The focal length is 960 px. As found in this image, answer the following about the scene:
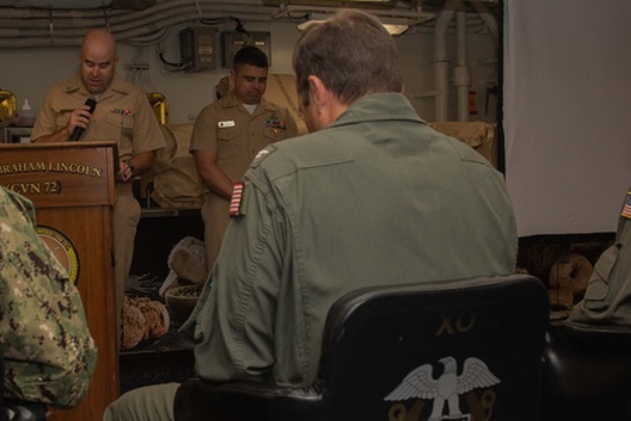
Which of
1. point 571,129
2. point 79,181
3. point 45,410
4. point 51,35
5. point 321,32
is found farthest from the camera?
point 51,35

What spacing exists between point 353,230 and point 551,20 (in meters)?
4.57

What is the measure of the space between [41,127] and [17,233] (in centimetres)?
355

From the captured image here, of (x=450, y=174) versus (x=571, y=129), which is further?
(x=571, y=129)

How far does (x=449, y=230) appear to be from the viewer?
5.68ft

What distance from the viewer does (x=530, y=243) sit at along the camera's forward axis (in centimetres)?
648

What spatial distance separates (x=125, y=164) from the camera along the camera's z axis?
4.83 m

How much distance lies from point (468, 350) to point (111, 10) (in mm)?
7287

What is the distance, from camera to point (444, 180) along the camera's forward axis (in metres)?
1.76

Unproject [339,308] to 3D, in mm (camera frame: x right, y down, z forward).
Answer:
(35, 149, 1473)

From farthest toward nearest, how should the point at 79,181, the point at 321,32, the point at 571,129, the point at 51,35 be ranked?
the point at 51,35, the point at 571,129, the point at 79,181, the point at 321,32

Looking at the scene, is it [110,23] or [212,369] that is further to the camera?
[110,23]

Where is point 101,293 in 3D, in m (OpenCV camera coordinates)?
(-0.86, 0.34, 3.81)

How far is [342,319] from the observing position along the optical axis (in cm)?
146

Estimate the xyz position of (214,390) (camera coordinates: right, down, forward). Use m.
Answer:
(-0.18, 0.31, 1.65)

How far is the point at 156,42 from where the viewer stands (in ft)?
28.8

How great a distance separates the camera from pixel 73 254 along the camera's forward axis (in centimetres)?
378

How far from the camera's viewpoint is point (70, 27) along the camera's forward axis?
8151 mm

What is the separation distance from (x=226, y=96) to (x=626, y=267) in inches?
158

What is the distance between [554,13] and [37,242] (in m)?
4.84

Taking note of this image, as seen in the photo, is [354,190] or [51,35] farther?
[51,35]

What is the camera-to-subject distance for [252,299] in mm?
1665

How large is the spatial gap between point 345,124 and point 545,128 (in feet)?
14.3
